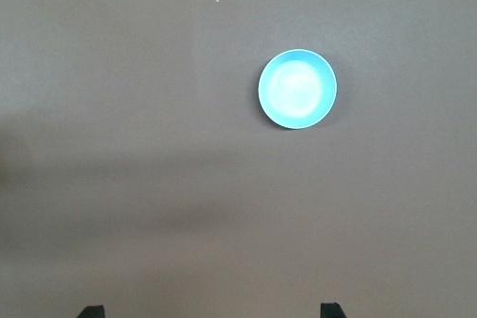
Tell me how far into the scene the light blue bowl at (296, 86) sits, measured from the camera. 60.0 centimeters.
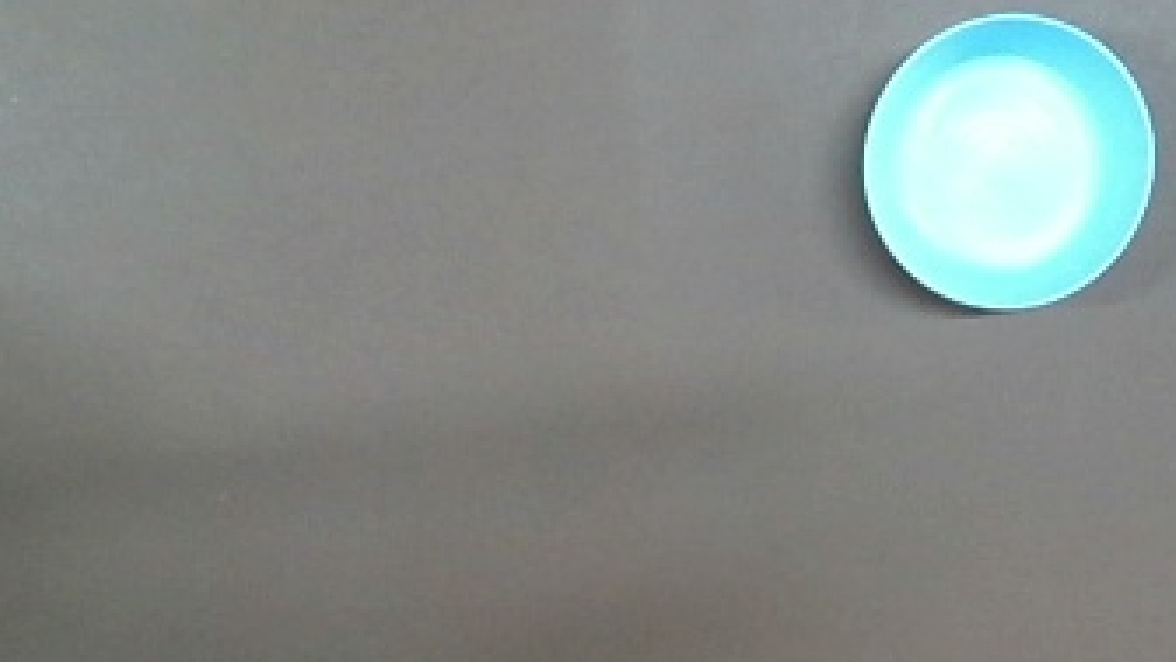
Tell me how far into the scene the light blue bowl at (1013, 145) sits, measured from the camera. 59.9 centimeters.
